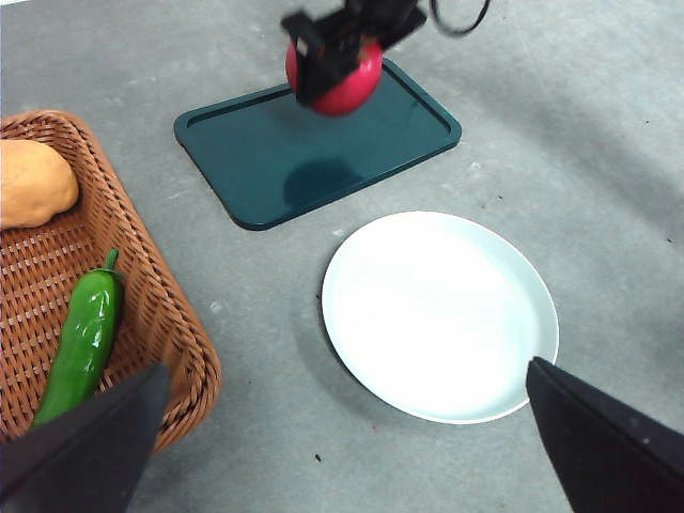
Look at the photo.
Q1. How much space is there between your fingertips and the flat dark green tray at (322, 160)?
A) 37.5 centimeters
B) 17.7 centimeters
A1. A)

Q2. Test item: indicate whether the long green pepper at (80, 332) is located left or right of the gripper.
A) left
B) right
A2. A)

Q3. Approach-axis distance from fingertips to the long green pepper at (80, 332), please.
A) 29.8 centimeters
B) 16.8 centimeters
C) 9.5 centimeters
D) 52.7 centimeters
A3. B)

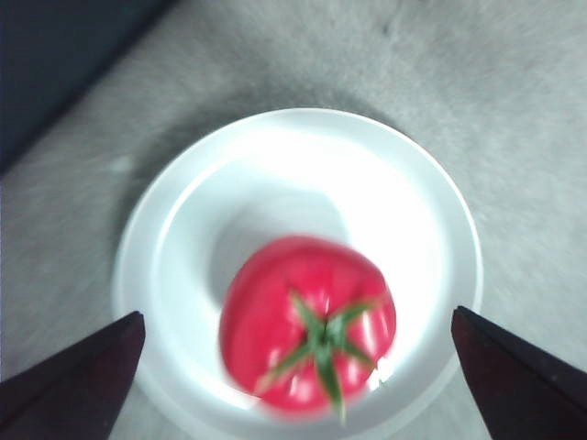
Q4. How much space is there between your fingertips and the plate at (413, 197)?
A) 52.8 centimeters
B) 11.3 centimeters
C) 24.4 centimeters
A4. B)

